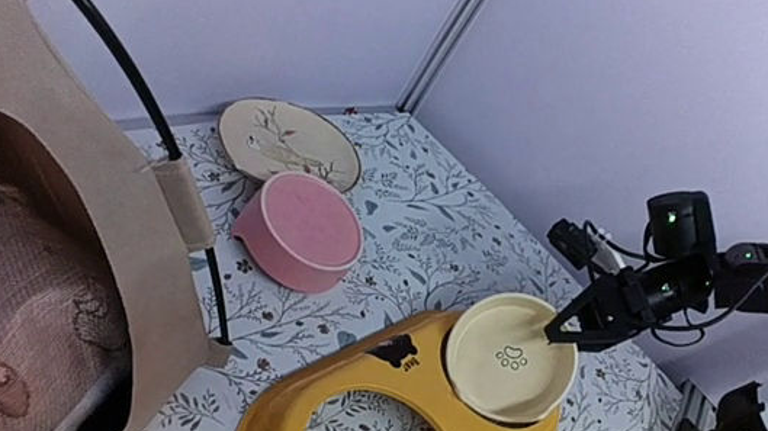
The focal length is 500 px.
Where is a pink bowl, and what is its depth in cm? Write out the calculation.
Pixel: (298, 227)
Edges: (256, 193), (346, 270)
Size in pixels = √((346 − 256)² + (270 − 193)²) = 118 px
True size ≈ 11.5 cm
Depth = focal length × true size ÷ size in pixels = 500 × 11.5 ÷ 118 = 48.7 cm
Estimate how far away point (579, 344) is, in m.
0.478
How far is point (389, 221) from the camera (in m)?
0.634
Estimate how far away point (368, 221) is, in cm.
61.0
